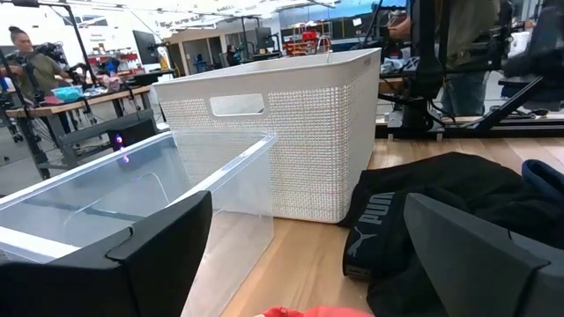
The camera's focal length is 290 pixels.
<question>How far does the black cloth at pixel (525, 210) sit from the gripper fingertips in millimeters?</question>
<answer>244</answer>
